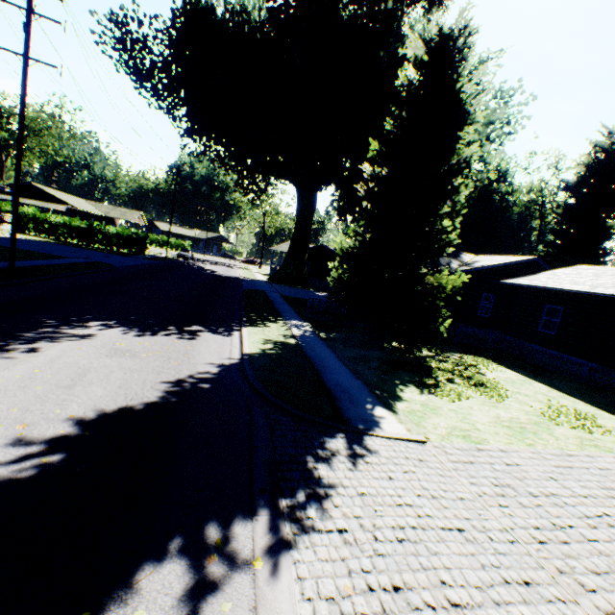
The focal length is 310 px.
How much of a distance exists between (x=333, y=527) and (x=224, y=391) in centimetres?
371

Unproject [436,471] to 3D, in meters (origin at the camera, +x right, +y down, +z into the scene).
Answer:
(2.22, 2.82, 5.29)

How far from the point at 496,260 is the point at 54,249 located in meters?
35.8

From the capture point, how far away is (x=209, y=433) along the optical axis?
5027 mm

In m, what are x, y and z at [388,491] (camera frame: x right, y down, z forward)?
(1.18, 2.67, 4.46)

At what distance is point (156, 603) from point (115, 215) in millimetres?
67894

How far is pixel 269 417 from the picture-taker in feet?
19.4

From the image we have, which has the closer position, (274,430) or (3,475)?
(3,475)

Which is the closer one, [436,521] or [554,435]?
[436,521]

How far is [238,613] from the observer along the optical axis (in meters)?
2.62

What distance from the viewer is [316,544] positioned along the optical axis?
11.2ft

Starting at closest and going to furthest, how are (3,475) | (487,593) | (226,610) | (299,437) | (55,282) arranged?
(226,610) → (487,593) → (3,475) → (299,437) → (55,282)

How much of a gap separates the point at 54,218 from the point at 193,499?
147 feet

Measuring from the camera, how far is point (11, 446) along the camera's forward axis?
393 cm

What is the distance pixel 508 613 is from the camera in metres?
3.07

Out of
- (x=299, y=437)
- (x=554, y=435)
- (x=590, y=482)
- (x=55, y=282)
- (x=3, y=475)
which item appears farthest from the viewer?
(x=55, y=282)

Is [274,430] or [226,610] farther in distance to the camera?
[274,430]

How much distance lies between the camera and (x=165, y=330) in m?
10.2

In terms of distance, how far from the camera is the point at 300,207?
4038 centimetres

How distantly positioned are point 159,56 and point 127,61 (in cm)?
409

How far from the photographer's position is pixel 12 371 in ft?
18.7

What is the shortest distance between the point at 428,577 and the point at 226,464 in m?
2.76

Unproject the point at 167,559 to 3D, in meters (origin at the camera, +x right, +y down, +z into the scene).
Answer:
(-1.34, 2.41, 2.94)
